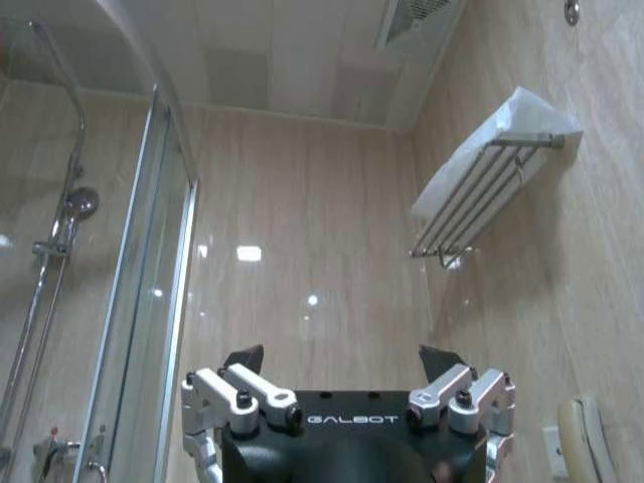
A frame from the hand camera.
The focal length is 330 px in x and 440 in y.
the point at column 554, row 340 distance from the towel rack seen at column 483, row 190 (centimetres):
36
the point at column 89, row 298 distance from the point at column 366, row 238 (centimetres):
117
the point at column 521, row 313 distance from the point at column 450, row 92 (centimetres):
76
the point at column 616, row 345 distance from the point at column 20, row 149 (centimetres):
210
the towel rack seen at column 483, row 190 depth estimate (centimetres):
97
viewer distance to the point at column 616, row 345 (centimetres):
69
the point at column 89, row 298 distance from lens (centimetres):
127
